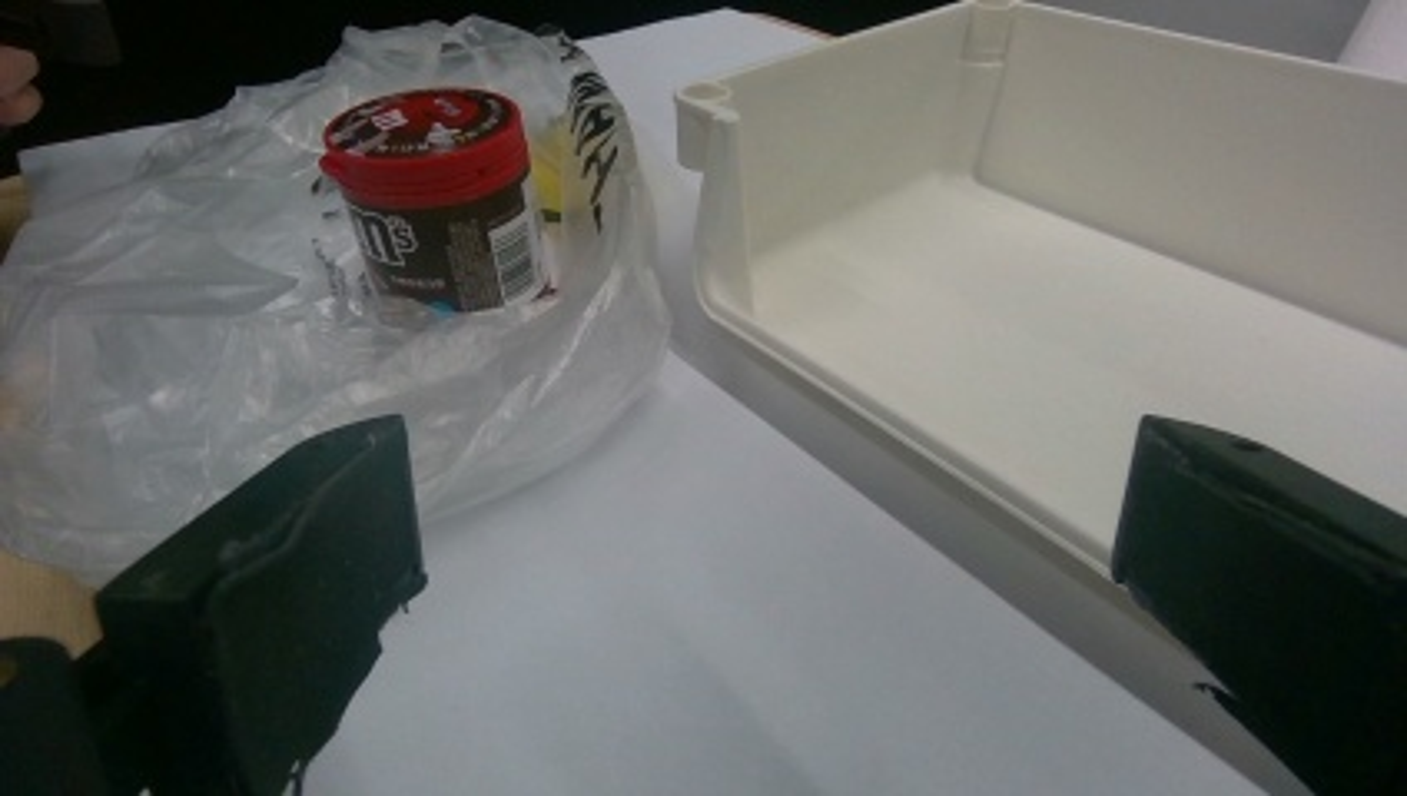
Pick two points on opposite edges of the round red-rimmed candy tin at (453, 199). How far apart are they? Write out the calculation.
True size ≈ 5.7 cm
Endpoints: (350, 213), (528, 189)
Size in the image = √((528 - 350)² + (213 - 189)²) = 180 px
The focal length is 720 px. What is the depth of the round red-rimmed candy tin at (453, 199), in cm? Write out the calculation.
Distance from the camera = focal length × true size / size in the image = 720 × 5.7 / 180 = 22.8 cm
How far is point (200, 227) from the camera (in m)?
0.250
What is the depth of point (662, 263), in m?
0.311
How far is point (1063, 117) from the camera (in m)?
0.322
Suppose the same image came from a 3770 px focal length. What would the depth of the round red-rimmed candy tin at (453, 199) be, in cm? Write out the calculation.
Distance from the camera = focal length × true size / size in the image = 3770 × 5.7 / 180 = 119.4 cm
